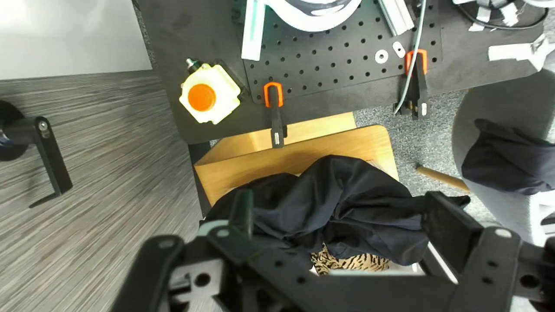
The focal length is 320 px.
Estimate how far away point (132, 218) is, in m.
0.774
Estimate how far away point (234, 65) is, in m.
0.513
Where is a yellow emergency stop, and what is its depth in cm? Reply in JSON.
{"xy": [210, 93], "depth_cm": 46.6}
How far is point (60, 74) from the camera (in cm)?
58.3
